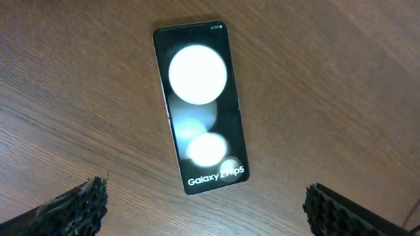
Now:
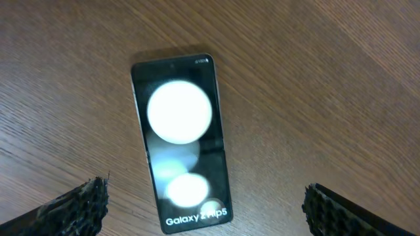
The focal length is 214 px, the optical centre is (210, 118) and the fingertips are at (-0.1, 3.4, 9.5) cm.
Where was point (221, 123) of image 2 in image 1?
[236, 85]
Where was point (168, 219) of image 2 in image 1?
[190, 180]
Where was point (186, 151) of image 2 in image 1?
[205, 111]
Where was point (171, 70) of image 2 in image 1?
[190, 35]
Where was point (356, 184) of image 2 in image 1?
[353, 140]
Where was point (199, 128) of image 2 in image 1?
[216, 90]
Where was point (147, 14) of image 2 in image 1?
out of view
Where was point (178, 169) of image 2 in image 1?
[198, 129]
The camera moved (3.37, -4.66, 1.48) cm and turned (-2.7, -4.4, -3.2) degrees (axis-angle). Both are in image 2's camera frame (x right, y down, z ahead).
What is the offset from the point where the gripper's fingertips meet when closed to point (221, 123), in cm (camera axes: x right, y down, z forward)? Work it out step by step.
Match in image 1: (236, 85)
Lens distortion: small
Without the rotation = (236, 85) rotated by (2.7, 4.4, 3.2) degrees = (255, 76)
Disparity in y = 76 - 123 = -47 px
Pixels from centre = 76 - 118 = -42 px
Depth = (focal length · move down - pixels from centre · move ahead) / disparity = (214 · (-4.66) - (-42) · 1.48) / (-47) = (-997.24 - (-62.16)) / (-47) = -935.08 / (-47) = 19.9 cm
Right of the camera = (x - centre x) · depth / focal length = (221 - 210) · 19.9 / 214 = 1.0 cm
Down from the camera = (y - centre y) · depth / focal length = (123 - 118) · 19.9 / 214 = 0.5 cm
From the fingertips = (right, down, depth) - fingertips = (1.0, 0.5, 19.9) - (-0.1, 3.4, 9.5) = (1.1, -2.9, 10.4) cm
Between the fingers? no
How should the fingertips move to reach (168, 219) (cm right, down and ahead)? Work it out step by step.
Match in image 1: (190, 180)
Lens distortion: small
Without the rotation = (190, 180) rotated by (2.7, 4.4, 3.2) degrees = (204, 168)
Disparity in y = 168 - 219 = -51 px
Pixels from centre = 168 - 118 = 50 px
Depth = (focal length · move down - pixels from centre · move ahead) / disparity = (214 · (-4.66) - 50 · 1.48) / (-51) = (-997.24 - 74) / (-51) = -1071.24 / (-51) = 21.0 cm
Right of the camera ≈ -4.1 cm
Down from the camera ≈ 10.1 cm
From the fingertips = (right, down, depth) - fingertips = (-4.1, 10.1, 21.0) - (-0.1, 3.4, 9.5) = (-4.0, 6.7, 11.5) cm
Between the fingers? no
